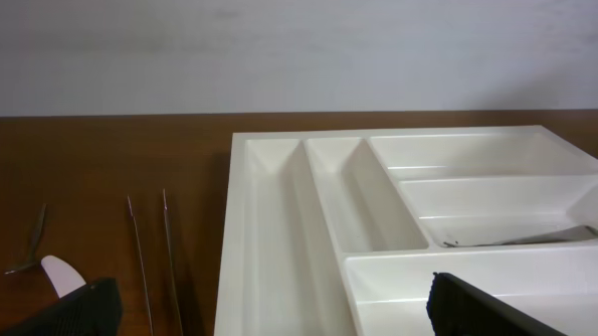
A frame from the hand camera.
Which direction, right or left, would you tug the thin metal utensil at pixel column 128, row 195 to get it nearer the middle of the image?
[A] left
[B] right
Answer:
B
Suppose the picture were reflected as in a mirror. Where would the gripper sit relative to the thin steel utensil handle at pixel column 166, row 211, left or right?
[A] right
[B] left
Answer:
B
